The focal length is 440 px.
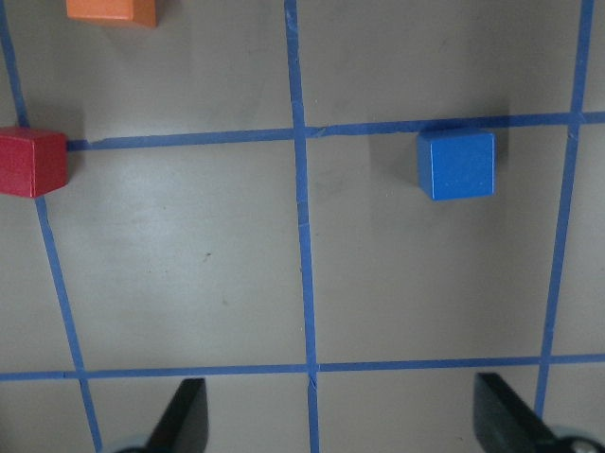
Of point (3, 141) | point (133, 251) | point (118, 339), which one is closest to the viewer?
point (3, 141)

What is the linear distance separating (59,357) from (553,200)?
1.694 ft

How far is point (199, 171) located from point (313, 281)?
0.150m

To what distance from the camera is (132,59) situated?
0.374 metres

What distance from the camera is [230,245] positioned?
1.381ft

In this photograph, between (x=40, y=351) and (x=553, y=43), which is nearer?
(x=553, y=43)

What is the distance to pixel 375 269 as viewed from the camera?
1.390 feet

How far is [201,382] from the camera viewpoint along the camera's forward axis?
14.4 centimetres

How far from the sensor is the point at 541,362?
449 mm

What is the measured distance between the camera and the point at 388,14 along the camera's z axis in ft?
1.170

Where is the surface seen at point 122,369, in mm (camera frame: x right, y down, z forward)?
(-191, 152, 466)

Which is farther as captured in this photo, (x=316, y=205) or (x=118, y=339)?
(x=118, y=339)

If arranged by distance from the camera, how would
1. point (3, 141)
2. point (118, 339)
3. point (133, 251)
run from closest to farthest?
point (3, 141)
point (133, 251)
point (118, 339)

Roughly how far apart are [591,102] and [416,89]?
150 millimetres

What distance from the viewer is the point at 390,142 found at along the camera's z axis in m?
0.387

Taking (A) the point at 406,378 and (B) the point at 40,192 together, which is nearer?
(B) the point at 40,192

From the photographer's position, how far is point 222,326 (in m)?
0.448

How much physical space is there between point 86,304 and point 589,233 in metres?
0.492

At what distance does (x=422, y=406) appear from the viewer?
0.469 metres

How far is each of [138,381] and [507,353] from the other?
388mm

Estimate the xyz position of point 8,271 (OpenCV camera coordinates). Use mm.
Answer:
(-294, 45, 438)

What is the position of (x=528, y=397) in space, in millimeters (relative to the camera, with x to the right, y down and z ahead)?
(240, 182, 462)

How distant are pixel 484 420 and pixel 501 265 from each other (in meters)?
0.312
